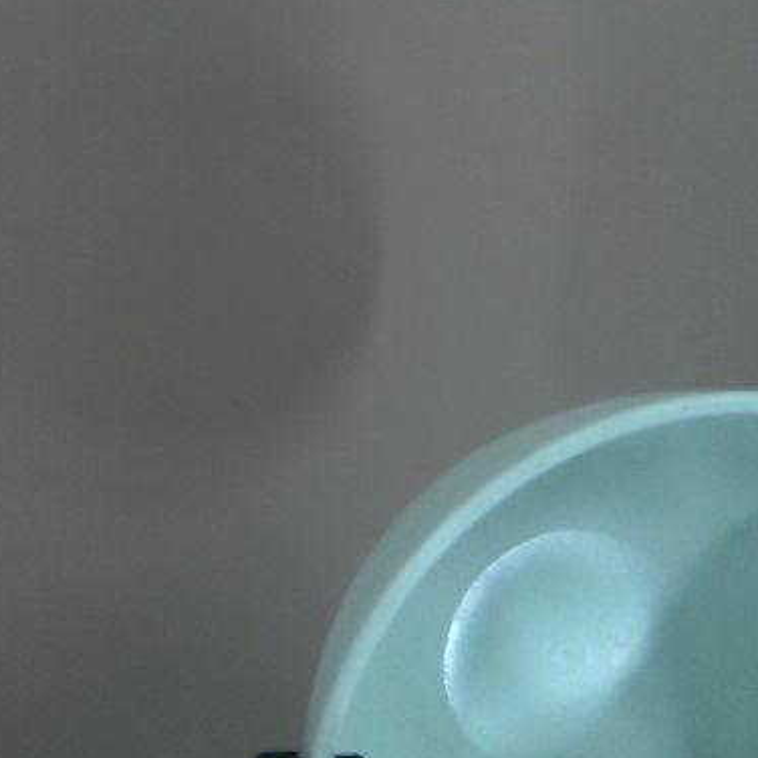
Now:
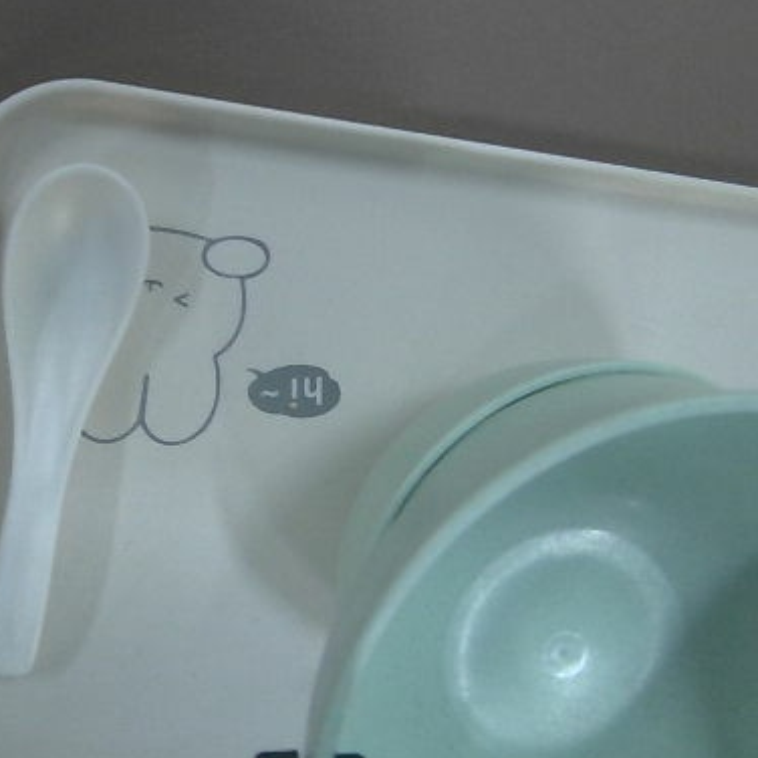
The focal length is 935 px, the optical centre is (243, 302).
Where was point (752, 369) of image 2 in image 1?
out of view
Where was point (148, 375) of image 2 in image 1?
out of view
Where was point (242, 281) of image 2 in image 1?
out of view
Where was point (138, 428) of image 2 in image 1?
out of view
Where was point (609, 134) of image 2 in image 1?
out of view
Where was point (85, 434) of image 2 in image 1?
out of view
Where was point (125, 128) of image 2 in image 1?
out of view
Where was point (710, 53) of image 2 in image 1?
out of view
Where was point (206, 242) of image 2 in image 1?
out of view
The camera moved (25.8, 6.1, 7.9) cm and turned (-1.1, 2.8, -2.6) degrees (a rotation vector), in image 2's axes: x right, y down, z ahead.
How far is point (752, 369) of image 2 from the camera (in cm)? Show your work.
In image 1: out of view, so can't triangulate
Depth ≈ 31.6 cm
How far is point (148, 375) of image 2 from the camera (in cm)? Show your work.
In image 1: out of view, so can't triangulate
Depth ≈ 26.9 cm
